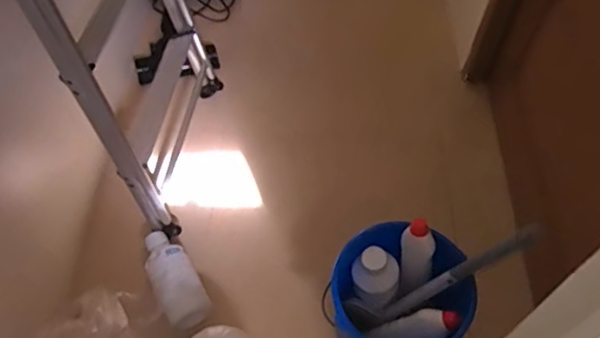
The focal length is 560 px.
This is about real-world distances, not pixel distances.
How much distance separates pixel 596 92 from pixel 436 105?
43.4 cm

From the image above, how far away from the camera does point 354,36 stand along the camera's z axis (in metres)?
1.672

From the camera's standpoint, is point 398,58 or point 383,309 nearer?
point 383,309

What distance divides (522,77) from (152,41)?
1020 millimetres

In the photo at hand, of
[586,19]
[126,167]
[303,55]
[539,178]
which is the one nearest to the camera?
[126,167]

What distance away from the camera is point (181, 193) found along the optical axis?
1374 mm

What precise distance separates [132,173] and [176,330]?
33.9 cm

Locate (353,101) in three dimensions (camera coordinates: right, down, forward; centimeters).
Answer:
(16.0, -20.3, 167.5)

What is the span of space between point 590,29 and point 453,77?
414mm

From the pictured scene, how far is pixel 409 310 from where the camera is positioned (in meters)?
1.071

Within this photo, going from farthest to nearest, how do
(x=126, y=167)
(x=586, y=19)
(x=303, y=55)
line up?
(x=303, y=55) → (x=586, y=19) → (x=126, y=167)

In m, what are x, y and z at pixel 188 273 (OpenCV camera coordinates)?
(-0.236, 0.221, 1.185)

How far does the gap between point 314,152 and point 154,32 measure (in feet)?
1.881

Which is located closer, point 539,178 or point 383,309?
point 383,309

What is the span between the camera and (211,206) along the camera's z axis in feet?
4.513

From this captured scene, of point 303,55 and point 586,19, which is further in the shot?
point 303,55

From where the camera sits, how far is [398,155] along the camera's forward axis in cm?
163.0

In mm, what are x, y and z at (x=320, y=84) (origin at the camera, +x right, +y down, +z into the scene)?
(62, -257, 1691)

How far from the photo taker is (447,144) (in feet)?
5.233

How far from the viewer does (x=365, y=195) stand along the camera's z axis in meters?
1.604

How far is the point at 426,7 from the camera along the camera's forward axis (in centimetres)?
161.2

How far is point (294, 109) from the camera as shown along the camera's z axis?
169.2 cm

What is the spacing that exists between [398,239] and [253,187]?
19.29 inches
